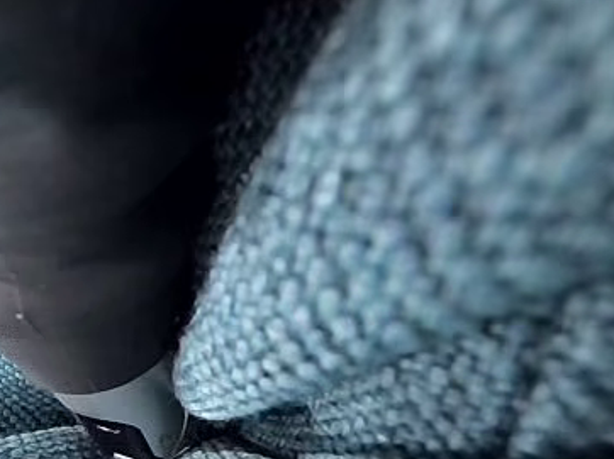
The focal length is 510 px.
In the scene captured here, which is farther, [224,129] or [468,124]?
[224,129]

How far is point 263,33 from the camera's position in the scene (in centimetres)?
4.9

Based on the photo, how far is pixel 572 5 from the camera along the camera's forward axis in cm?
3.0

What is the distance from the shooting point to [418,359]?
0.04m

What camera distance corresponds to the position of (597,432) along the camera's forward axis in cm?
4.3

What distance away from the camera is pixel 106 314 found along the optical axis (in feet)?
0.18

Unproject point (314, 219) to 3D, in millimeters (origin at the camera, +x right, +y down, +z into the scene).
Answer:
(0, -1, 38)

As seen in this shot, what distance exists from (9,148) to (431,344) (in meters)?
0.04

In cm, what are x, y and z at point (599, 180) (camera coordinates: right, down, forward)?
(1.5, -0.2, 3.0)

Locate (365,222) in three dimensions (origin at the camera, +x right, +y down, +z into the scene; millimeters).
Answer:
(4, 0, 34)

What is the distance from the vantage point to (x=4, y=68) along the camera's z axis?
0.04 m

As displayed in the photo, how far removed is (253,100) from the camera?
0.05 meters

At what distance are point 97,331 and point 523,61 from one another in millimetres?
50

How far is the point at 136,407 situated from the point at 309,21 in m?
0.05

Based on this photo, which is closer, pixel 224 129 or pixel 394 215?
pixel 394 215

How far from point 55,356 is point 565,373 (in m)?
0.06

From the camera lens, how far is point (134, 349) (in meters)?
0.06

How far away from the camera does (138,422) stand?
0.07 metres

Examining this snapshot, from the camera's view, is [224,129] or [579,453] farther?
[224,129]
